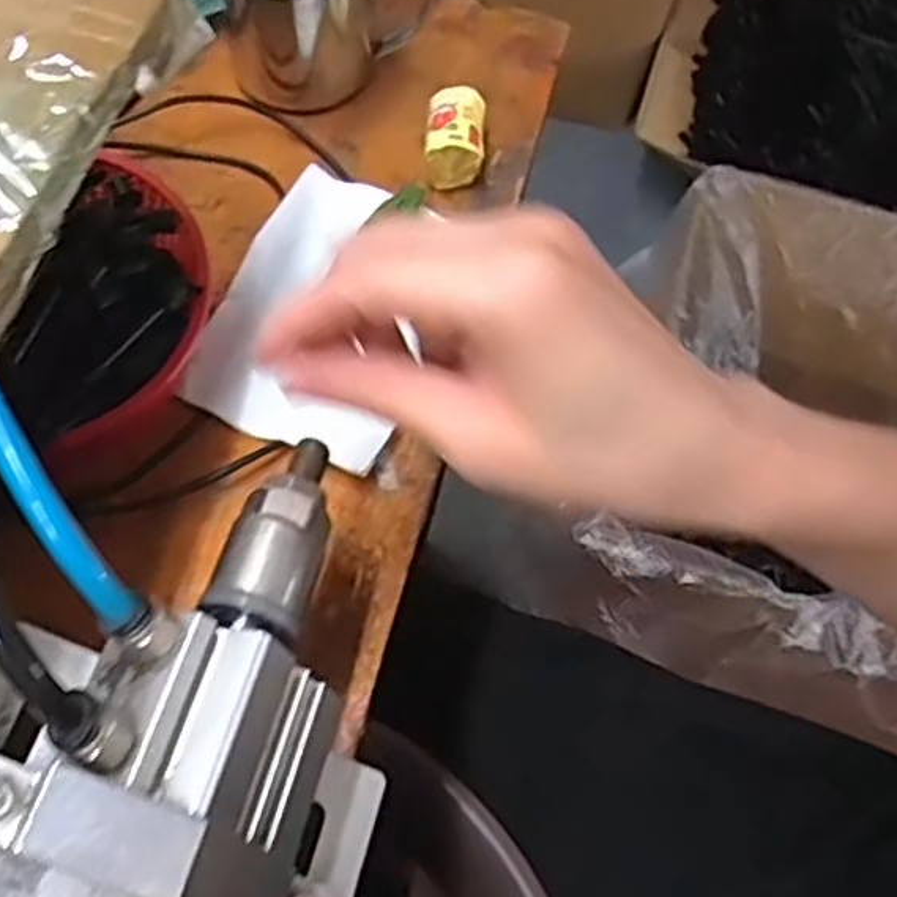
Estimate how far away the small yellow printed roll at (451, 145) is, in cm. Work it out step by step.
Edge pixels: (456, 84), (454, 190)
Real size ~ 4.7 cm
Size in pixels = sqrt((456 - 454)**2 + (190 - 84)**2) = 106 px
Focal length ~ 920 px
Depth = focal length * real size / size in pixels = 920 * 4.7 / 106 = 40.8 cm
